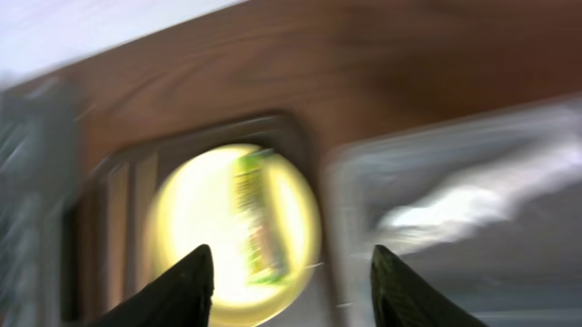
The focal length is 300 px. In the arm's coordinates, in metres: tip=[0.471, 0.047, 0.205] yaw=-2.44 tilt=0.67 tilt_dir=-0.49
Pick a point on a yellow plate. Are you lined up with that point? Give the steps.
Yellow plate: pixel (191, 212)
Spot straight below the gripper: (346, 235)
Gap right in the image ≈ -0.176 m
Gap up in the image ≈ 0.021 m
Image right, in the arm's axes = (cos(yaw), sin(yaw)) = (cos(-2.44), sin(-2.44)) = (-0.764, -0.645)
Image up, in the arm's axes = (-sin(yaw), cos(yaw)) = (0.645, -0.764)
Move = gap right * image right + gap up * image up = -0.176 * (-0.764, -0.645) + 0.021 * (0.645, -0.764) = (0.148, 0.097) m
Goal = tip + move = (0.471, 0.047) + (0.148, 0.097) = (0.619, 0.144) m
Length of the move = sqrt(0.148^2 + 0.097^2) = 0.177 m
Lined up (within 0.02 m)? 0.177 >= 0.02, so no
